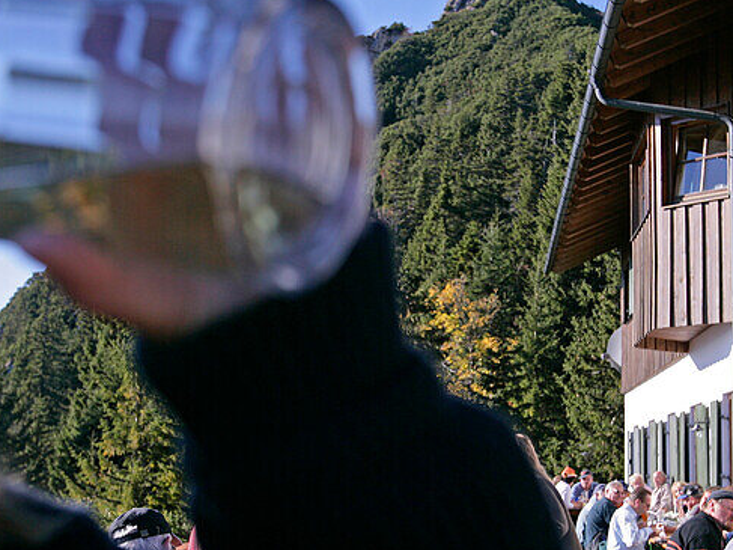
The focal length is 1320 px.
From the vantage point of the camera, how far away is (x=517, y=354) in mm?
47417

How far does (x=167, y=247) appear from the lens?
0.67 m

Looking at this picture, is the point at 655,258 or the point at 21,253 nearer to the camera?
the point at 21,253

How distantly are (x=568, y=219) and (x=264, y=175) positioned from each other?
24385mm

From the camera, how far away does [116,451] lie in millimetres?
1522

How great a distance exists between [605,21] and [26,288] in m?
12.6

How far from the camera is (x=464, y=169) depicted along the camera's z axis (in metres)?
71.1

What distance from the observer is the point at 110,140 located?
589 millimetres

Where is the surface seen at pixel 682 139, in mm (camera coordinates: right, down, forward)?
(3839, -1644, 16030)

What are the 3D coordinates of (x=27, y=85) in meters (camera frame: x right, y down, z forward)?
(-0.15, -0.08, 0.57)

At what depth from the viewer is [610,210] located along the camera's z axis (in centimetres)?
2538

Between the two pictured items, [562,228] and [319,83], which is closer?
[319,83]

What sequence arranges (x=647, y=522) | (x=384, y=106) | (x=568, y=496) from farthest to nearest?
(x=568, y=496)
(x=647, y=522)
(x=384, y=106)

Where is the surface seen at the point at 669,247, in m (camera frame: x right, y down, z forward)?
(3.68, -0.33, 16.01)

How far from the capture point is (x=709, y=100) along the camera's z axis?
48.4ft

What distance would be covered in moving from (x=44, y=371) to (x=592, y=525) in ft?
54.4

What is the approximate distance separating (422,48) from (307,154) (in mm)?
74067

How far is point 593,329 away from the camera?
141 ft

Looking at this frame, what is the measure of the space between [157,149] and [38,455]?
595 millimetres

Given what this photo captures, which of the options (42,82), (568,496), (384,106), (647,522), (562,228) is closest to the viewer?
(42,82)

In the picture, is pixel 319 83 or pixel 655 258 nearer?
pixel 319 83

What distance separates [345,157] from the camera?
66cm

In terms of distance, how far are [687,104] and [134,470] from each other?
46.4 ft
